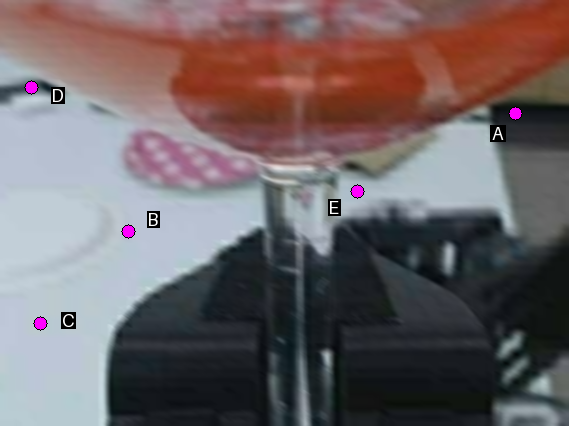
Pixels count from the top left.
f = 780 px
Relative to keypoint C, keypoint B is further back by 14.5 cm.
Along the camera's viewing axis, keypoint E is 90.3 cm out.
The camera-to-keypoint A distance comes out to 360.5 cm.
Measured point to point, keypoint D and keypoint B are 50.8 cm apart.
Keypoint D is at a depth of 122.6 cm.
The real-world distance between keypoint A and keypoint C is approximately 324.5 cm.
